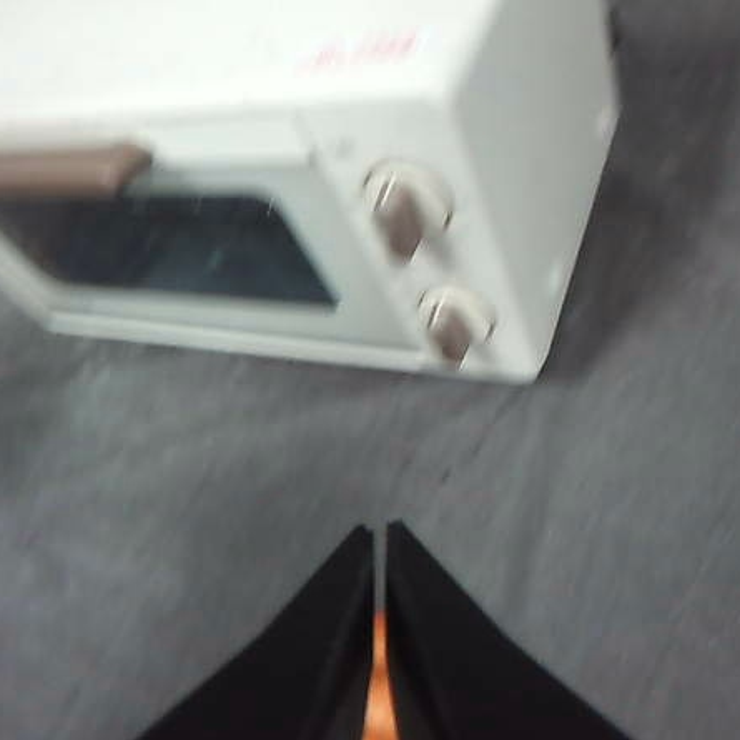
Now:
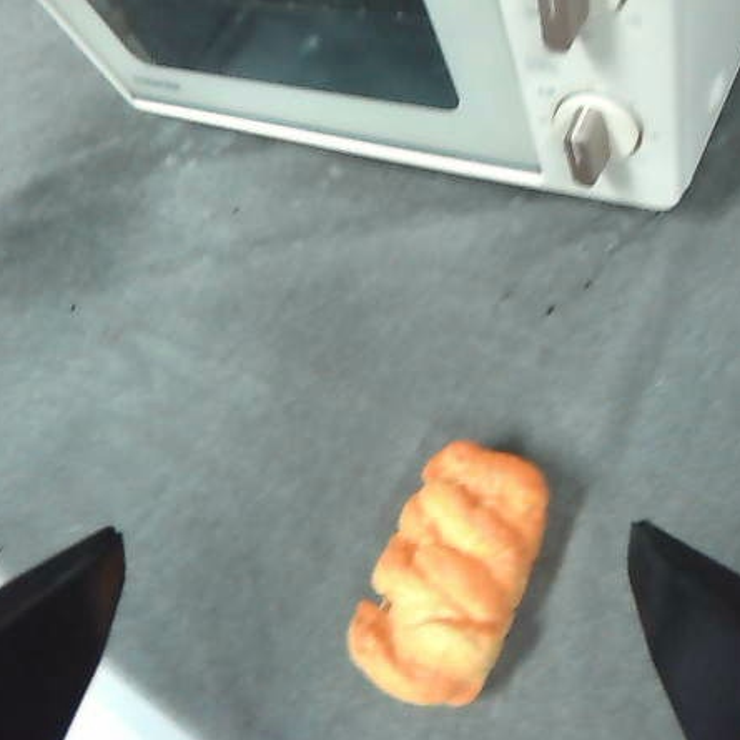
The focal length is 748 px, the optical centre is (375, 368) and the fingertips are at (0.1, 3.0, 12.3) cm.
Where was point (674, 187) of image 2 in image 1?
[531, 362]
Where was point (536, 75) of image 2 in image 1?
[393, 279]
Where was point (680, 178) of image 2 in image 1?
[536, 354]
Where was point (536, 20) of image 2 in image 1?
[382, 240]
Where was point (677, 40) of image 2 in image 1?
[501, 245]
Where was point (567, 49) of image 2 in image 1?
[409, 259]
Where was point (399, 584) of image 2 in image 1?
out of view
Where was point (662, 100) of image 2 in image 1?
[501, 291]
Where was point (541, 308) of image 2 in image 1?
[436, 476]
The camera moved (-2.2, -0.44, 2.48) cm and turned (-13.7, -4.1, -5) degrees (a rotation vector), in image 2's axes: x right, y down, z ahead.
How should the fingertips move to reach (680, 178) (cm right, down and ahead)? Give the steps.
Same point in image 1: (536, 354)
Lens distortion: small
With the camera's turn undone = (536, 354) rotated by (13.7, 4.1, 5) degrees = (608, 186)
Parallax in x = 608 - 680 = -72 px
Pixels from centre = 608 - 375 = 233 px
Depth = (focal length * move right - pixels from centre * move ahead) / parallax = (748 * (-2.2) - 233 * 2.48) / (-72) = (-1645.6 - 577.84) / (-72) = -2223.44 / (-72) = 30.9 cm
Right of the camera = (x - centre x) * depth / focal length = (680 - 375) * 30.9 / 748 = 12.6 cm
Down from the camera = (y - centre y) * depth / focal length = (178 - 368) * 30.9 / 748 = -7.8 cm
Offset = (right, down, depth) - fingertips = (12.6, -7.8, 30.9) - (0.1, 3.0, 12.3) = (12.5, -10.8, 18.6) cm
Would the fingertips close on that exact spot? no
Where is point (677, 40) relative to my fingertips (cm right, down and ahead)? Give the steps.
Same point in image 1: (501, 245)
Lens distortion: small
With the camera's turn undone = (501, 245) rotated by (13.7, 4.1, 5) degrees = (588, 62)
Parallax in x = 588 - 677 = -89 px
Pixels from centre = 588 - 375 = 213 px
Depth = (focal length * move right - pixels from centre * move ahead) / parallax = (748 * (-2.2) - 213 * 2.48) / (-89) = (-1645.6 - 528.24) / (-89) = -2173.84 / (-89) = 24.4 cm
Right of the camera = (x - centre x) * depth / focal length = (677 - 375) * 24.4 / 748 = 9.9 cm
Down from the camera = (y - centre y) * depth / focal length = (40 - 368) * 24.4 / 748 = -10.7 cm
Offset = (right, down, depth) - fingertips = (9.9, -10.7, 24.4) - (0.1, 3.0, 12.3) = (9.8, -13.7, 12.1) cm
Would the fingertips close on that exact spot? no
